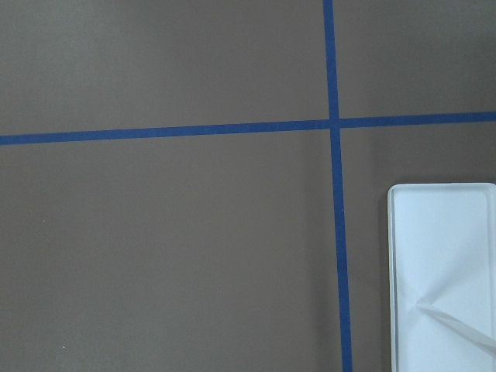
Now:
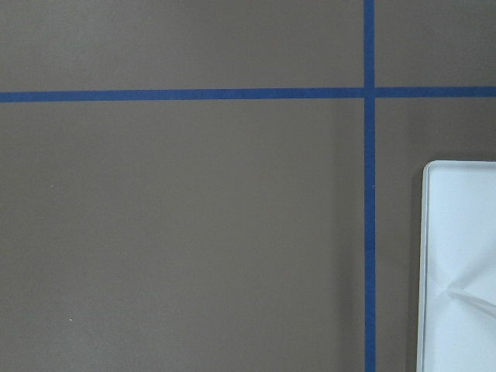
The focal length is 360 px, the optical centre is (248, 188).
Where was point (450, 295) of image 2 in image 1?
[420, 310]
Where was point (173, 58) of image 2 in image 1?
[154, 99]
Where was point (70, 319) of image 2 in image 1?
[63, 347]
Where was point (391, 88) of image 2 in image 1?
[354, 119]
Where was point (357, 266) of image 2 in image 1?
[331, 286]
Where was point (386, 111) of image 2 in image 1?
[350, 141]
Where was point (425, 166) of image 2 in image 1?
[389, 189]
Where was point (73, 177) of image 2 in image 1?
[63, 212]
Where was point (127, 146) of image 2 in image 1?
[113, 182]
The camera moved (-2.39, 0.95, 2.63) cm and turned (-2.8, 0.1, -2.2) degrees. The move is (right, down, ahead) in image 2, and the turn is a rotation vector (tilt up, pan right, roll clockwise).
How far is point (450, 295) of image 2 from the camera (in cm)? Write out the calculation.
In image 1: (420, 310)
Lens distortion: small
Corrected for the turn = (420, 310) rotated by (2.8, -0.1, 2.2) degrees = (412, 297)
Parallax in x = 412 - 450 = -38 px
Pixels from centre = 412 - 248 = 164 px
Depth = (focal length · move right - pixels from centre · move ahead) / parallax = (360 · (-2.39) - 164 · 2.63) / (-38) = (-860.4 - 431.32) / (-38) = -1291.72 / (-38) = 34.0 cm
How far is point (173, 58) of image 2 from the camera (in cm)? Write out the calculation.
In image 1: (154, 99)
Lens distortion: small
Corrected for the turn = (154, 99) rotated by (2.8, -0.1, 2.2) degrees = (156, 76)
Parallax in y = 76 - 58 = 18 px
Pixels from centre = 76 - 188 = -112 px
Depth = (focal length · move down - pixels from centre · move ahead) / parallax = (360 · 0.95 - (-112) · 2.63) / 18 = (342 - (-294.56)) / 18 = 636.56 / 18 = 35.4 cm
